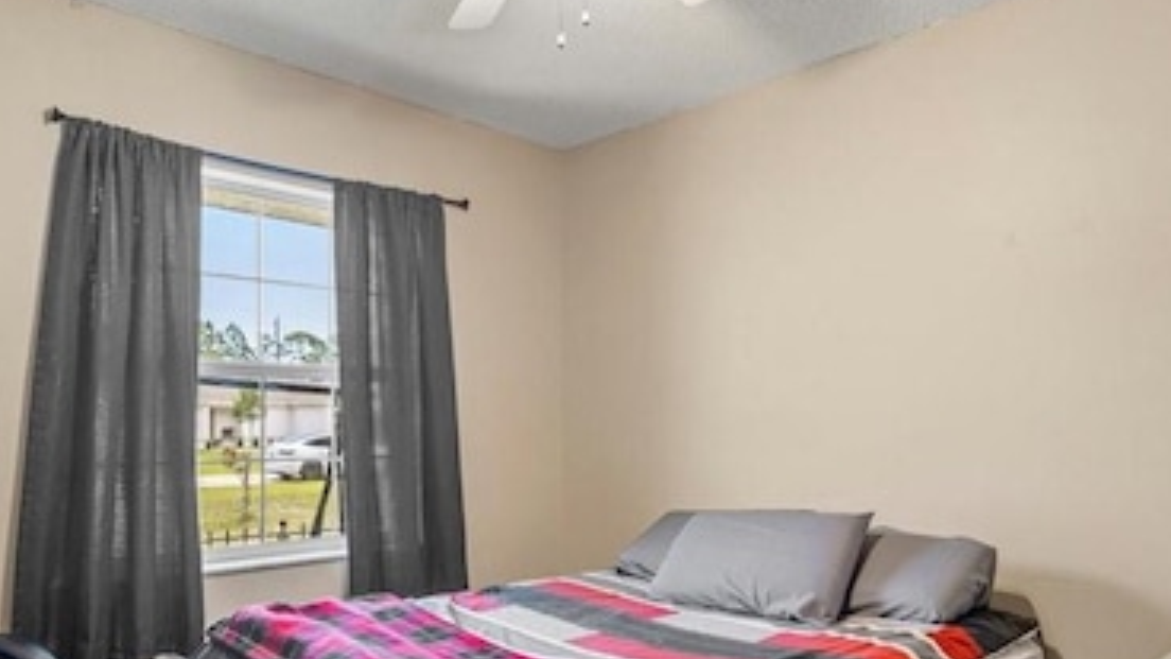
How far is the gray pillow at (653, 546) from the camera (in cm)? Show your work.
Edge pixels: (674, 510), (630, 578)
Actual size ≈ 30.9 cm
Size in pixels = √((674 - 630)² + (578 - 510)²) = 81 px
Focal length ≈ 840 px
Depth = focal length × actual size / size in pixels = 840 × 30.9 / 81 = 320.4 cm
